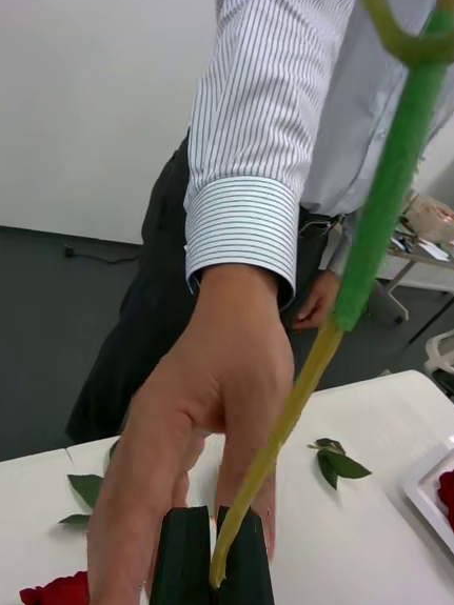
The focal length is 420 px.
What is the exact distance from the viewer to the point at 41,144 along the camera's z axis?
1665 mm

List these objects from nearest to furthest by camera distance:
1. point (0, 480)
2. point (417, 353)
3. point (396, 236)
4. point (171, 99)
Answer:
point (0, 480), point (171, 99), point (396, 236), point (417, 353)

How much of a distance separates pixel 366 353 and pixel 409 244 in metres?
0.745

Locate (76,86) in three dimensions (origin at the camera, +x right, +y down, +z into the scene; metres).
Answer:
(-0.580, -0.833, 1.585)

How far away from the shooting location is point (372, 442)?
0.697m

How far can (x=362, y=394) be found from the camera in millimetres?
804

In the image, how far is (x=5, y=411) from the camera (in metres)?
1.191

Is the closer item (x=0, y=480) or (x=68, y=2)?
(x=0, y=480)

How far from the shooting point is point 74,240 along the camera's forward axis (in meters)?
2.046

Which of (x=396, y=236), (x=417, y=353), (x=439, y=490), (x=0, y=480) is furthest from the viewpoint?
(x=417, y=353)

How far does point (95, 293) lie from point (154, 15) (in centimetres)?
111.1

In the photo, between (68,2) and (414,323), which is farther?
(414,323)

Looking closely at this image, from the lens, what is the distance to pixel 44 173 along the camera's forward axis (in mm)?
1749

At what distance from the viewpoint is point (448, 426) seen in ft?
2.866

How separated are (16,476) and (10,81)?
157.3 centimetres

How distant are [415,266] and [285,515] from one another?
12.520 ft

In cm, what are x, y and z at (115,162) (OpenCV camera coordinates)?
(-50.3, -63.2, 186.0)

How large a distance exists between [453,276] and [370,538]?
172.75 inches

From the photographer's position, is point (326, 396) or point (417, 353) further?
point (417, 353)

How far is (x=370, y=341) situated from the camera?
2.839 meters

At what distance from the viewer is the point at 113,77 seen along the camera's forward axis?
1.622 metres

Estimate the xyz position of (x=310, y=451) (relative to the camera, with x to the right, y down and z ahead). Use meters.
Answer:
(0.123, 0.222, 0.607)

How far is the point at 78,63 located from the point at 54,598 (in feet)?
5.686
